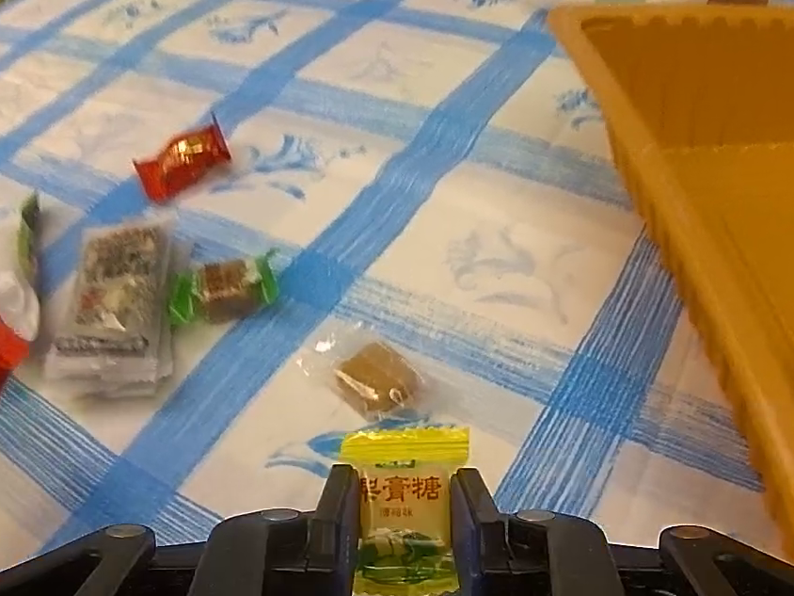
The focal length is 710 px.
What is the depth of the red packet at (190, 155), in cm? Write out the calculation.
Physical size ~ 4.5 cm
Endpoints: (142, 186), (222, 136)
Apparent size = sqrt((222 - 142)**2 + (186 - 136)**2) = 94 px
Distance = focal length * physical size / apparent size = 710 * 4.5 / 94 = 34.0 cm
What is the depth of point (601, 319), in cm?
25.3
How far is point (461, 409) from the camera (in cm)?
23.1
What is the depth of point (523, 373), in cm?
23.9
